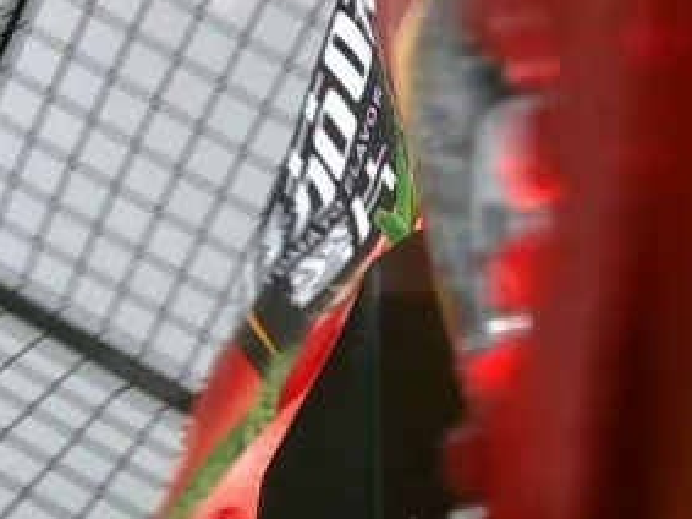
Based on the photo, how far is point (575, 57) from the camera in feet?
0.166

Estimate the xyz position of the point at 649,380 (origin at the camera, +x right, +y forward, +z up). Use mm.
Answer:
(16, 50, -6)

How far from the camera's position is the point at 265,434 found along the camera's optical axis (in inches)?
4.50

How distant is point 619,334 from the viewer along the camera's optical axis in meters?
0.050

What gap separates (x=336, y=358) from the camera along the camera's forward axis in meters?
0.080

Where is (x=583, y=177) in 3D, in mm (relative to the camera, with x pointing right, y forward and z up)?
(12, 50, 4)

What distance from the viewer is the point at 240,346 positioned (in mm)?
135

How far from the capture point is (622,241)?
4.9 centimetres

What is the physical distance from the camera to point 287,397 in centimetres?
11.4

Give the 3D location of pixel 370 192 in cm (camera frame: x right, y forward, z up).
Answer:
(0.3, 12.0, 0.8)

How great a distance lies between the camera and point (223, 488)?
11.5cm

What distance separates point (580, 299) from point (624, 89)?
11 millimetres

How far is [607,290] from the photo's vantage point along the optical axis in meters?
0.049
